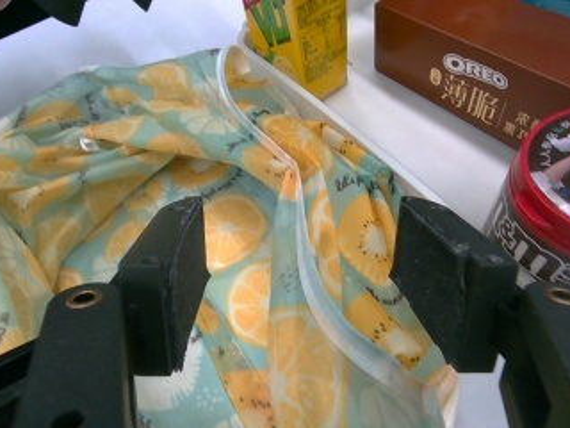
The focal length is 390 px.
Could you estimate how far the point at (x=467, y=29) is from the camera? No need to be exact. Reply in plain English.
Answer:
Measured from the camera, the point at (x=467, y=29) is 22 centimetres away.
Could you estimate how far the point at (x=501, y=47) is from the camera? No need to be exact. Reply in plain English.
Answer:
Measured from the camera, the point at (x=501, y=47) is 21 centimetres away.
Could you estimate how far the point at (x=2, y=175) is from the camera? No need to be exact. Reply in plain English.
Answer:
Measured from the camera, the point at (x=2, y=175) is 20 centimetres away.
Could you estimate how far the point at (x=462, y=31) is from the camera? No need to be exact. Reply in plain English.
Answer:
Measured from the camera, the point at (x=462, y=31) is 22 centimetres away.
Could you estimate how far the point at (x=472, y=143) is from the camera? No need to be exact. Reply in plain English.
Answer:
Measured from the camera, the point at (x=472, y=143) is 24 centimetres away.
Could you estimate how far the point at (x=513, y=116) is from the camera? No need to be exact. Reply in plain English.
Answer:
Measured from the camera, the point at (x=513, y=116) is 22 centimetres away.
